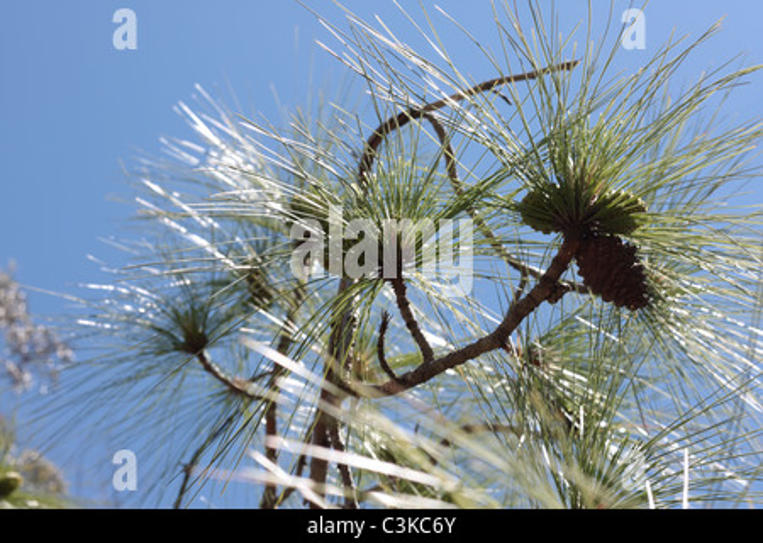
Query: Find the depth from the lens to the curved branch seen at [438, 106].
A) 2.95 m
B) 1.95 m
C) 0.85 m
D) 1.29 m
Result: D
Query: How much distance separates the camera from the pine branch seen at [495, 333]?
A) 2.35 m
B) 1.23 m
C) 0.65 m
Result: B
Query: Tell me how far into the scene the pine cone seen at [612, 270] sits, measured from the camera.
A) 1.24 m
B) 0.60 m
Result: A
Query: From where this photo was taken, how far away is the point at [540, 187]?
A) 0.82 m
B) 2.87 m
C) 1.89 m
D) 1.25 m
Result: D
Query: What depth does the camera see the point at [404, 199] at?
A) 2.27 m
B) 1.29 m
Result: B
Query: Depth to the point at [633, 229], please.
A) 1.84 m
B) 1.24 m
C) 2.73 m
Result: B
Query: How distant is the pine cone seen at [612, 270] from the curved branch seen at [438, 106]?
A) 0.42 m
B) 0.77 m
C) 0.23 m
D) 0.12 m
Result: C
